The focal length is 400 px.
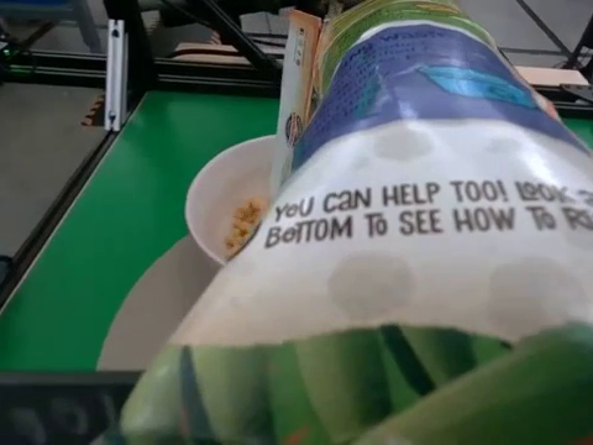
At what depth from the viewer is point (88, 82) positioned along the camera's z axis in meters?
0.68

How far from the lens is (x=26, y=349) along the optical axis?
36.5 centimetres

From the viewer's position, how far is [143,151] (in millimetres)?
556

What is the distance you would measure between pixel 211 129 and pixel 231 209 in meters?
0.23

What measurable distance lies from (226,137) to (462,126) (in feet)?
1.75

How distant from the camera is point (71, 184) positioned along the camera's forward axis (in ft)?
1.68

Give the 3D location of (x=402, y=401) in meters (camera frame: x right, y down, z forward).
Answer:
(0.013, 0.022, 0.048)

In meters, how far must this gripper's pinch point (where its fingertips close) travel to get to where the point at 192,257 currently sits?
0.35

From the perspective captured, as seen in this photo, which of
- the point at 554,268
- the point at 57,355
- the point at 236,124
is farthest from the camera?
the point at 236,124

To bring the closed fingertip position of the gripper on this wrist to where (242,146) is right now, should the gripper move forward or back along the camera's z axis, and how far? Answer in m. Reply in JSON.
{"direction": "forward", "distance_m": 0.297}

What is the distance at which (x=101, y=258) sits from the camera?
0.43 meters

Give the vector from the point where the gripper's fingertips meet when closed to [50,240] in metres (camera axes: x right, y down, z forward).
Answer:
(-0.281, -0.001, 0.344)

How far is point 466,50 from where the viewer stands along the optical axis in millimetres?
94

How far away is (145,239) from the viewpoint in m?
0.45

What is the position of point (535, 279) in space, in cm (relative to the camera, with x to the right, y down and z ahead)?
(3.1, 0.7, 4.8)

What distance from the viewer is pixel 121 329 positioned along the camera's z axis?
1.227ft

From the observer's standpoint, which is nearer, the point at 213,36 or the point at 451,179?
the point at 451,179

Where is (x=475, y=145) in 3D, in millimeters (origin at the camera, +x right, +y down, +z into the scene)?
(30, -13, 66)

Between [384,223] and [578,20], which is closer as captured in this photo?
[384,223]

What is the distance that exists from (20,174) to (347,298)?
82.22 inches

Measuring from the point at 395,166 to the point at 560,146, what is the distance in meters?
0.03

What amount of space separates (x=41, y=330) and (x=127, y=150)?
0.865ft

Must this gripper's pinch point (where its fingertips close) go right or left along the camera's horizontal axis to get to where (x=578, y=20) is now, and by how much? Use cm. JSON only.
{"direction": "right", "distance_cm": 222.2}

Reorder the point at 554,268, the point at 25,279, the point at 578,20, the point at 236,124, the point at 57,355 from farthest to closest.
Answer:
the point at 578,20
the point at 236,124
the point at 25,279
the point at 57,355
the point at 554,268

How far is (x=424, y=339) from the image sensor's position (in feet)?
0.16

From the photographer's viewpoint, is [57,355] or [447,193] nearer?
[447,193]

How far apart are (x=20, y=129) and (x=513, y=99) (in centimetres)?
239.8
